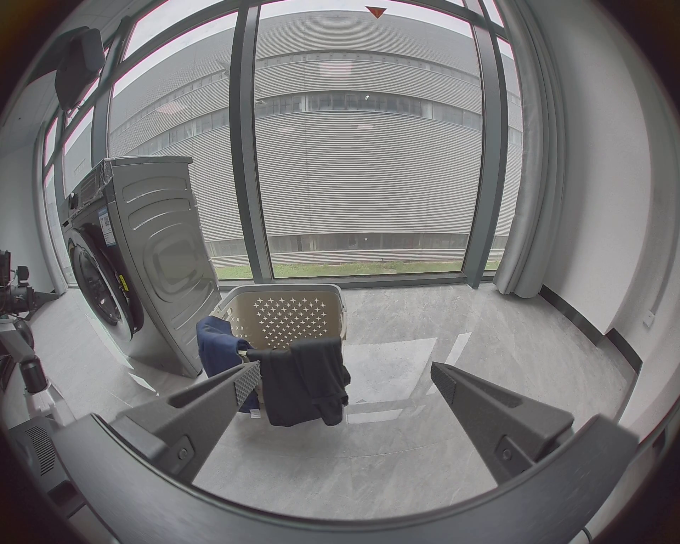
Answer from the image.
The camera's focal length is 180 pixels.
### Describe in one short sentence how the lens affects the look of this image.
The wide fisheye lens bends straight lines into curves and darkens the corners.

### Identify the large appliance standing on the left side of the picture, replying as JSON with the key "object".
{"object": "washing machine"}

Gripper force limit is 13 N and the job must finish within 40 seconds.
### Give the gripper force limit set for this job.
13 N

### Find the distance between the basket at x=284, y=316 and the camera.
About 63.4 centimeters from the camera.

### Give me the direct distance from point x=209, y=160 to the basket at x=284, y=316.
They're about 102.0 centimeters apart.

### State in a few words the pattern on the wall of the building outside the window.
Fine horizontal lines

### is point x=209, y=160 more distant from the lens than point x=439, y=291
Yes or no?
no

### Straight-line distance, point x=488, y=264 to point x=378, y=415?
I'd say 135.5 centimeters.

